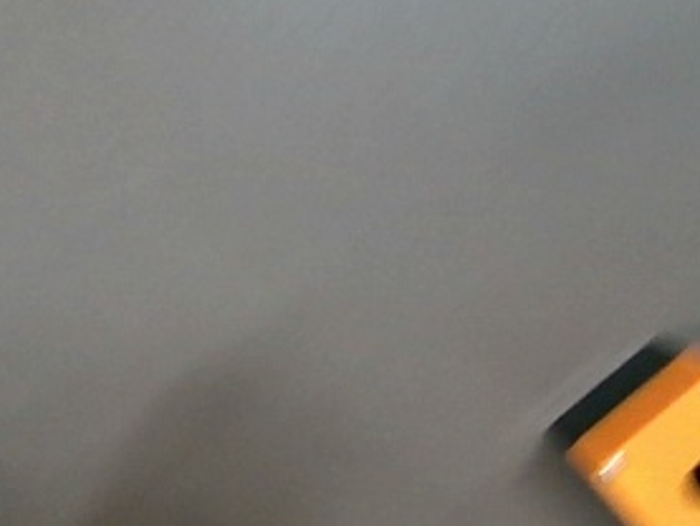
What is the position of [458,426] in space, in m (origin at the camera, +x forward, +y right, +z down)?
(0.495, 0.053, 0.081)

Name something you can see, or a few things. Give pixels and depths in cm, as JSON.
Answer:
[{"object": "orange cube", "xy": [698, 466], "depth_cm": 45.4}]

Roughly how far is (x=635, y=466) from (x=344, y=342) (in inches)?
5.57

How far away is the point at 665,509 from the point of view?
44.5 centimetres

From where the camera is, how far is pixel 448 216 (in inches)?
18.95

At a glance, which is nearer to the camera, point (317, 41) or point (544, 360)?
point (317, 41)

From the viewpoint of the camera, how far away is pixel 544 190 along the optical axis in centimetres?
48.7

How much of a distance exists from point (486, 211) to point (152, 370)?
7.04 inches

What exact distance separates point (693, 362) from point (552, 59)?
0.154 metres

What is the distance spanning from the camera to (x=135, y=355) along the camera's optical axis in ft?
1.532

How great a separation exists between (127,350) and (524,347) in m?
0.195

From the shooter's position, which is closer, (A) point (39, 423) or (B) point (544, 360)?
(A) point (39, 423)

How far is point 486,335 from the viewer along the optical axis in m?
0.491

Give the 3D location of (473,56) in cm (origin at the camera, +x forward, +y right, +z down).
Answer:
(47.3, 5.7, -9.7)

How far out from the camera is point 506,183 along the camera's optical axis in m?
0.483

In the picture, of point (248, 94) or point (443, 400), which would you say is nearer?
point (248, 94)

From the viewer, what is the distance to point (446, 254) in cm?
48.3

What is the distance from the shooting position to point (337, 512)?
0.492m
